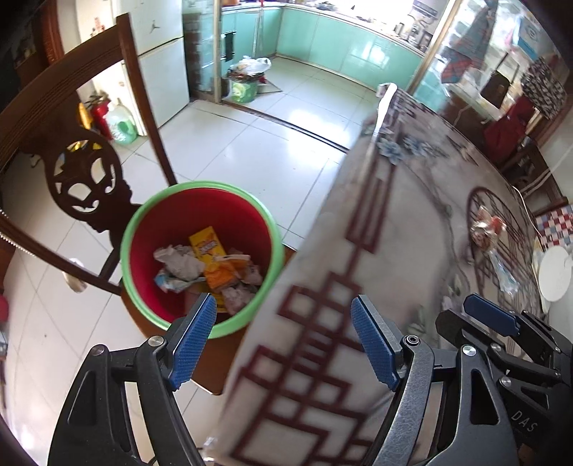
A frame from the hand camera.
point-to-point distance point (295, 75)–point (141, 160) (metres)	1.744
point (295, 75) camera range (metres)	1.866
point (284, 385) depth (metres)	0.172
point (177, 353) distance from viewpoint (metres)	0.068
